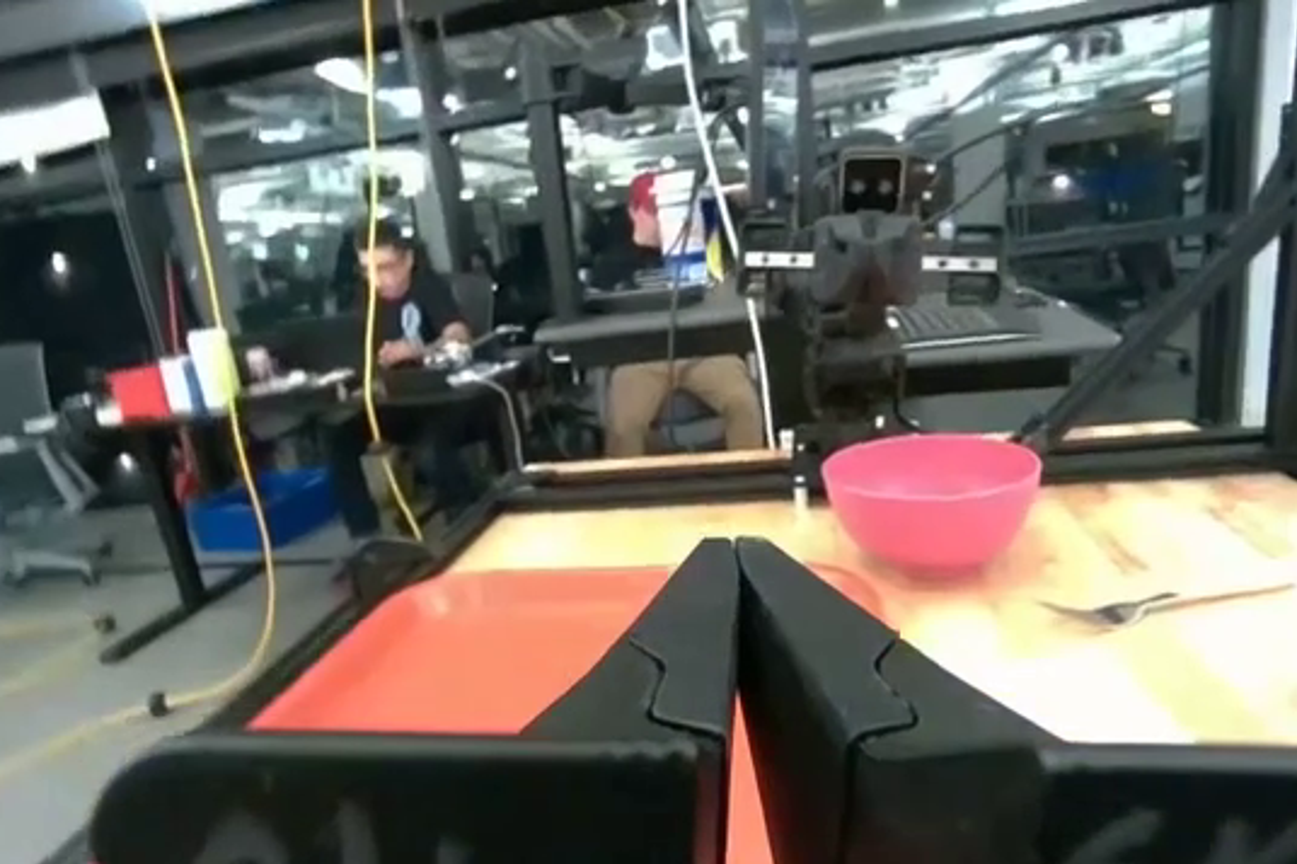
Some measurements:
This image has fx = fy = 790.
will need to grip the bowl seen at x=915, y=511, how wide is it
Report lengths in mm. 132 mm.
please estimate depth for the bowl seen at x=915, y=511
Report lengths in mm. 518 mm.
